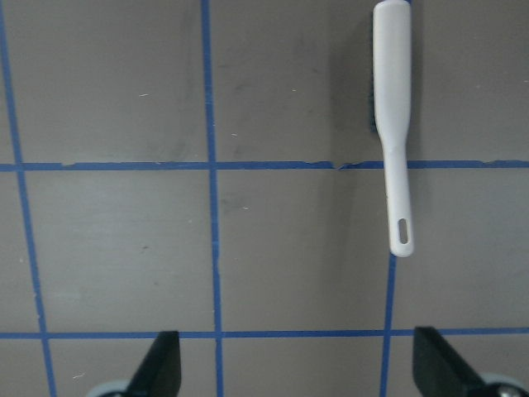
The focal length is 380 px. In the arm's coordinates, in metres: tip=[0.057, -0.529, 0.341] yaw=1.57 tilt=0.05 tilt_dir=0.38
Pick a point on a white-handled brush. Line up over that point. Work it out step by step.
White-handled brush: at (392, 14)
Where the gripper would land: (272, 205)
Error right in the image ≈ 0.126 m
Error up in the image ≈ 0.210 m
Image right, in the arm's axes = (cos(yaw), sin(yaw)) = (cos(1.57), sin(1.57)) = (0.001, 1.000)
Image up, in the arm's axes = (-sin(yaw), cos(yaw)) = (-1.000, 0.001)
Move = error right × image right + error up × image up = 0.126 × (0.001, 1.000) + 0.210 × (-1.000, 0.001) = (-0.210, 0.126) m
New position = tip + move = (0.057, -0.529) + (-0.210, 0.126) = (-0.153, -0.403) m
Length of the move = √((-0.210)² + 0.126²) = 0.245 m
Lined up to begin with (within 0.02 m)? 0.245 ≥ 0.02, so no
